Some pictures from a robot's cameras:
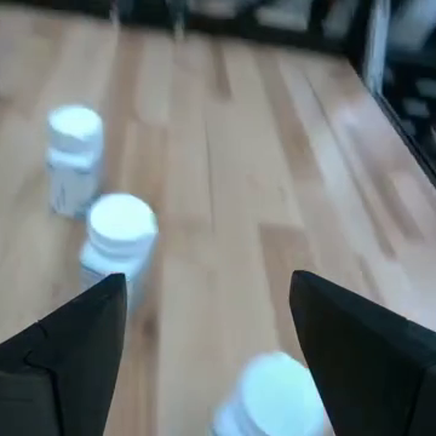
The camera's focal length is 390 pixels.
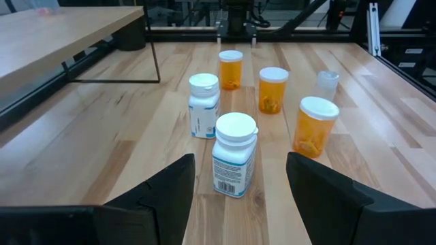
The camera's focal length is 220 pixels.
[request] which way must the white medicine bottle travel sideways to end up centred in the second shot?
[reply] left
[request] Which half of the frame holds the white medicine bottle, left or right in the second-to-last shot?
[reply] left
